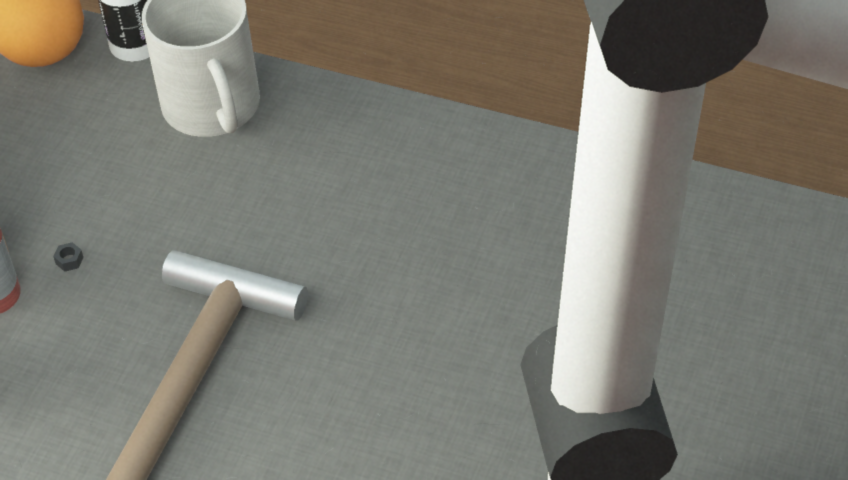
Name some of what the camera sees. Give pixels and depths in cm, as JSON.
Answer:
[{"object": "nut", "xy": [65, 252], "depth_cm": 147.6}, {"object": "mug", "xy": [203, 73], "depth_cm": 149.8}]

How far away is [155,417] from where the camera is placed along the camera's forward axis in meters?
1.347

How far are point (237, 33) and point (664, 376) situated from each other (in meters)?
0.432

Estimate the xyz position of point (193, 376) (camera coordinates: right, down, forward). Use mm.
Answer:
(-168, 100, 1374)

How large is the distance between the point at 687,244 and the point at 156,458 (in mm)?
439

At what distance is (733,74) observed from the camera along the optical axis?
246.6cm

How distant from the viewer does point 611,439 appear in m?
1.098

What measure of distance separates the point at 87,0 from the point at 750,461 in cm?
153.6

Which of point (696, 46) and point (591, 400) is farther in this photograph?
point (591, 400)

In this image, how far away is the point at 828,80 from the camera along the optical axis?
0.918m

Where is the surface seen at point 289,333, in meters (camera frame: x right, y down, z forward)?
(-0.101, 0.071, 1.421)

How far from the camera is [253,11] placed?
2.582 metres

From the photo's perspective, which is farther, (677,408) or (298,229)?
(298,229)

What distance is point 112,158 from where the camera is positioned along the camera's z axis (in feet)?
5.062

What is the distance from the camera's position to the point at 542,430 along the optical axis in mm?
1130

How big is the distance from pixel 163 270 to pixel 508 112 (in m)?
1.066

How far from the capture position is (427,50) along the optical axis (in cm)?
251.9

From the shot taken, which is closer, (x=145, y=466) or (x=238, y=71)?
(x=145, y=466)
